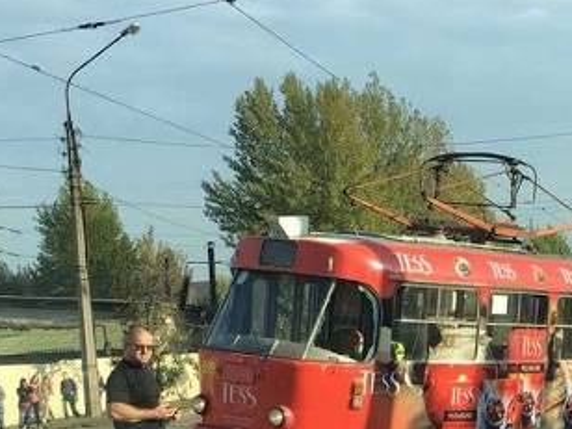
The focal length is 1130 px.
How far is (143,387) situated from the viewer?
8030 millimetres

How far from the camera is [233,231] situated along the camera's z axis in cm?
4184

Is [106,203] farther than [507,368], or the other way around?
[106,203]

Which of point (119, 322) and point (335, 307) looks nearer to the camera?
point (335, 307)

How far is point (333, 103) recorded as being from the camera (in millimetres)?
40904

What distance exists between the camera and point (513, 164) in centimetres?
1534

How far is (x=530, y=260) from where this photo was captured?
492 inches

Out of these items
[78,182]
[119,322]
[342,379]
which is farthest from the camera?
[119,322]

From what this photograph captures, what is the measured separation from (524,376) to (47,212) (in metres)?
52.7

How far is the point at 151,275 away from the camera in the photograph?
166 ft

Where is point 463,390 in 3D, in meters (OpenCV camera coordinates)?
(1.79, 1.78, 11.31)

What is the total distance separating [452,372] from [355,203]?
4.01m

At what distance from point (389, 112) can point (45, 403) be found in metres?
16.9

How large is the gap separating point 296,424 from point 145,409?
7.83 ft

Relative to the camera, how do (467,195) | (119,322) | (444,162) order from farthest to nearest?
(119,322) > (467,195) > (444,162)

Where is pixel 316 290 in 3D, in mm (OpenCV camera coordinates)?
(290, 719, 10682)

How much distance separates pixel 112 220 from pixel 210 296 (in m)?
47.4

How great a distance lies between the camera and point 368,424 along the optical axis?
10.5 metres

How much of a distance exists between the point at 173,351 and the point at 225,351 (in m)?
34.4

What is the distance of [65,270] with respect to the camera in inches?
2593

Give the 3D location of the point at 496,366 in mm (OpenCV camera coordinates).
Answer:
(2208, 1594, 11735)

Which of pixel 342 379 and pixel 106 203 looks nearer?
pixel 342 379

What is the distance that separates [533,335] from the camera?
12.3m
